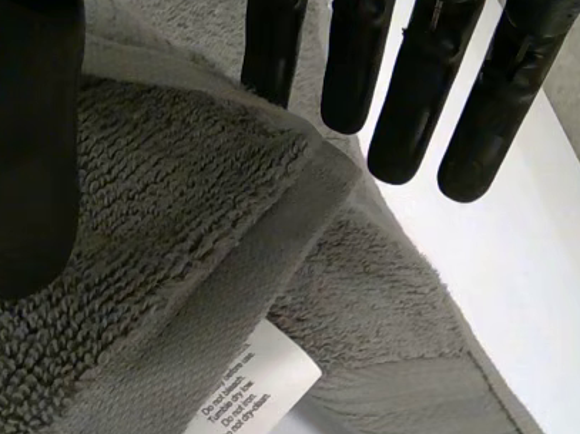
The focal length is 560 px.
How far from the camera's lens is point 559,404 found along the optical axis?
0.324m

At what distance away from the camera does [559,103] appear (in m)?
0.614

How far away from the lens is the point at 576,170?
56.2 cm

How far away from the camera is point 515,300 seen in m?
0.349

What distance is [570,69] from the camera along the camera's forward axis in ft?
2.009

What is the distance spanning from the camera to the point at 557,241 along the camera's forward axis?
0.437 metres

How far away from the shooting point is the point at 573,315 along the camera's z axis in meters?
0.394

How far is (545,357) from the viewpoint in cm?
34.0

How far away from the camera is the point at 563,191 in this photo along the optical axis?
1.649ft
